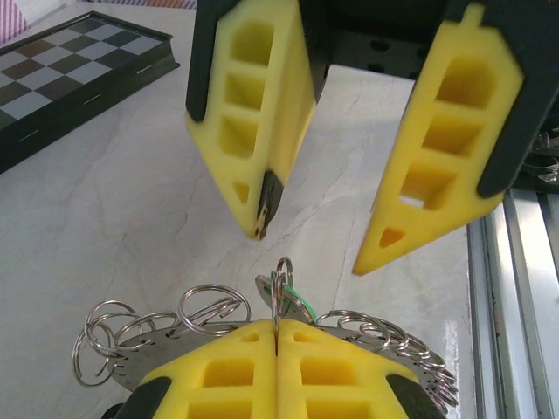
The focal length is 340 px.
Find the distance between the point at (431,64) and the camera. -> It's 7.3 cm away.
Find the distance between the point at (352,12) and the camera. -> It's 10.9 cm away.
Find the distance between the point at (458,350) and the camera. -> It's 22.3 cm away.
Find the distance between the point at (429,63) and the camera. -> It's 7.3 cm away.
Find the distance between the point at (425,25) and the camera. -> It's 10.4 cm away.
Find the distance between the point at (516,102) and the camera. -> It's 7.0 cm away.
